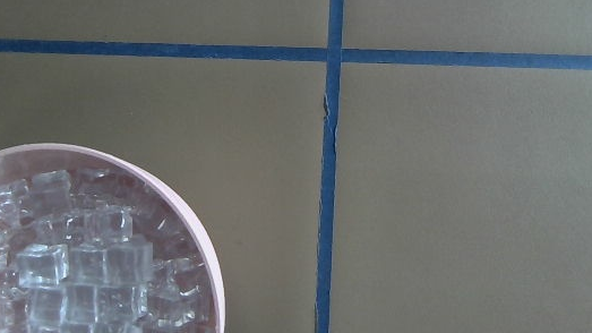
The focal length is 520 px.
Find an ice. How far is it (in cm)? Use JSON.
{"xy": [43, 265], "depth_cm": 33.2}
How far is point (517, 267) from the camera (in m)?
0.370
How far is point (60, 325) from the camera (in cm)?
33.0
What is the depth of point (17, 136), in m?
0.400
